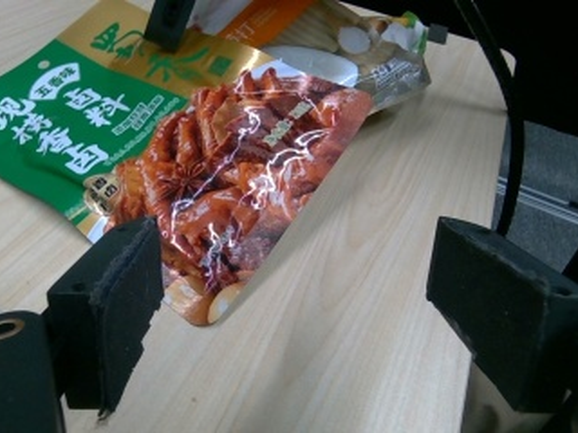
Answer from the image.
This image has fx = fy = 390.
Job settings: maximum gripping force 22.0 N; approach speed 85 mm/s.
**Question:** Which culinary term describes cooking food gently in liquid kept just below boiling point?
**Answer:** Simmering

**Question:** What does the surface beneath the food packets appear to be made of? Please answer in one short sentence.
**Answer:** The surface appears to be made of light-coloured wood or a wood-effect laminate.

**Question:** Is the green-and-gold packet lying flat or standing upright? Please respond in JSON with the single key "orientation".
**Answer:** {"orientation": "lying flat"}

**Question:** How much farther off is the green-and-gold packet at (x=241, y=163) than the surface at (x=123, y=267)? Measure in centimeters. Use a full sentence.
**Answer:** The depth of the green-and-gold packet at (x=241, y=163) exceeds that of the surface at (x=123, y=267) by 13.5 cm.

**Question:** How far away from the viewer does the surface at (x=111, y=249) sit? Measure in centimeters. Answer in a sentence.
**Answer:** The distance from the camera to the surface at (x=111, y=249) comes out to 7.8 cm.

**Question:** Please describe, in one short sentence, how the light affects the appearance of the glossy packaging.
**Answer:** The light produces bright, whitish reflections on the glossy packaging.

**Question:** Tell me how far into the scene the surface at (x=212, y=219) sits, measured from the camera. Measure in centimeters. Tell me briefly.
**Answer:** The surface at (x=212, y=219) is at a depth of 19.6 cm.

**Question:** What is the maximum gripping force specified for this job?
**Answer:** 22.0 N

